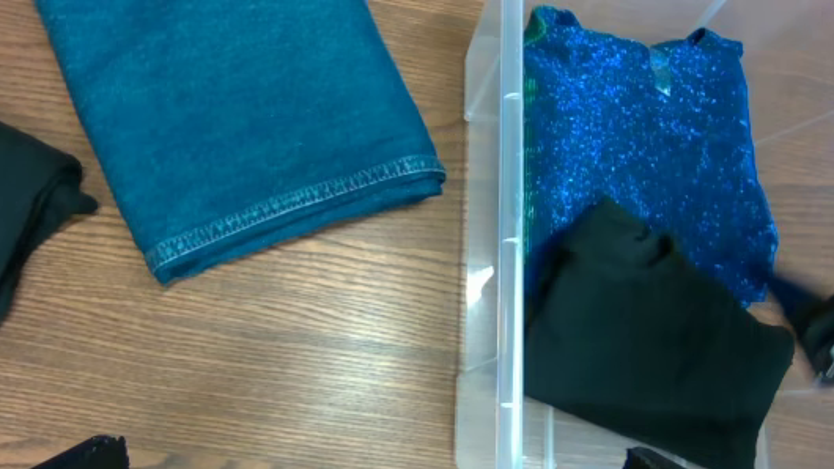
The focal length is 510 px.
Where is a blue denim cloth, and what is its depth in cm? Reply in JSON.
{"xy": [254, 125], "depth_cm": 33.3}
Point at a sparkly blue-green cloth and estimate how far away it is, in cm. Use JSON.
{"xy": [639, 140], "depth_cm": 39.4}
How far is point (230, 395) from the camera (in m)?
0.350
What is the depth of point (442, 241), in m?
0.393
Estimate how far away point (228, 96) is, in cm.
33.4
